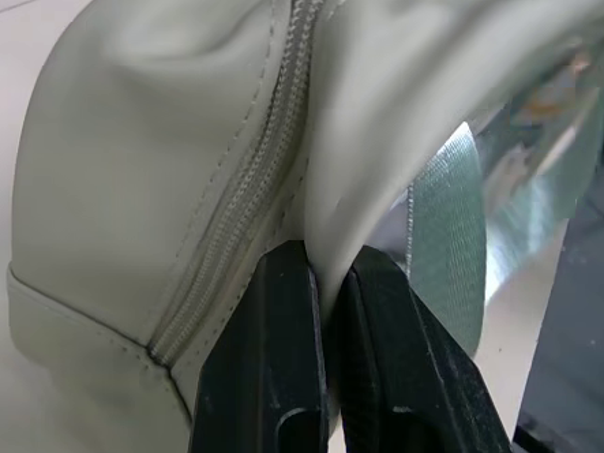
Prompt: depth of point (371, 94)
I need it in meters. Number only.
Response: 0.093

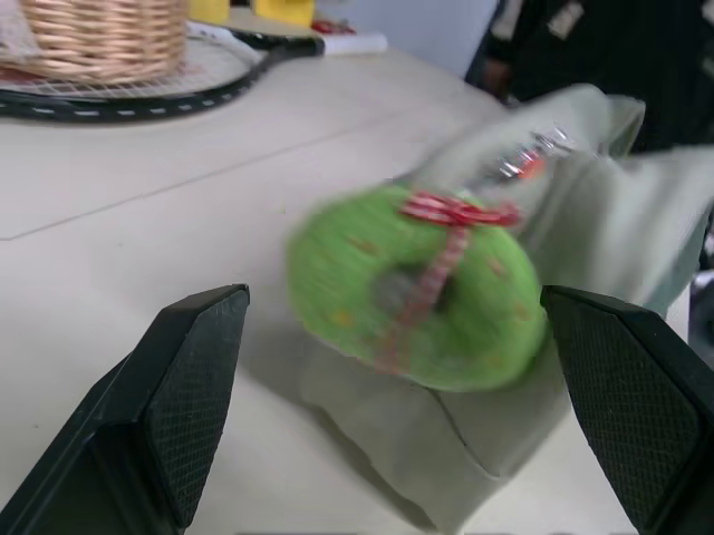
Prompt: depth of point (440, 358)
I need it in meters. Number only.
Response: 0.121

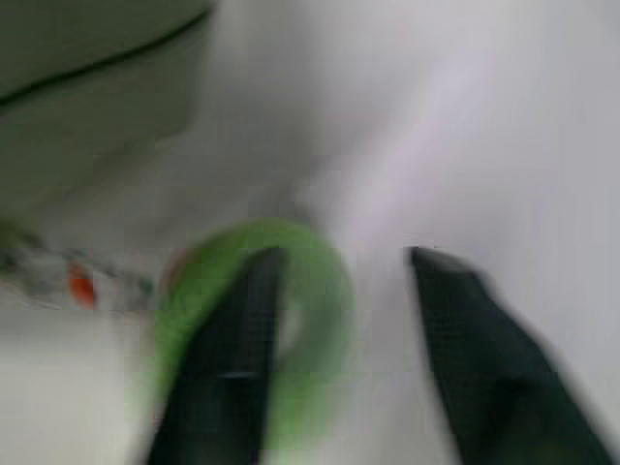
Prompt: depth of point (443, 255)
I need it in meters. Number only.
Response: 0.090

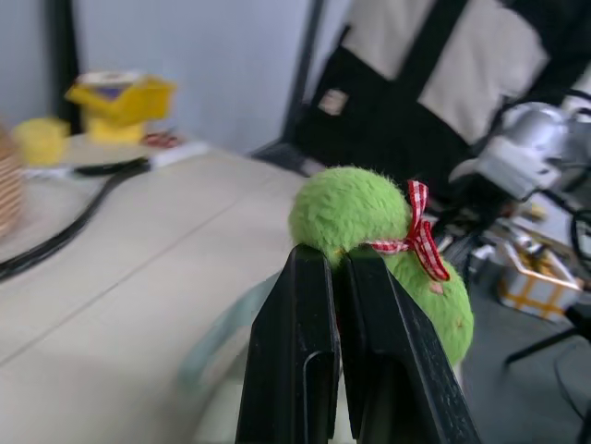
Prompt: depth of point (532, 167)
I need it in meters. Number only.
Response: 0.250

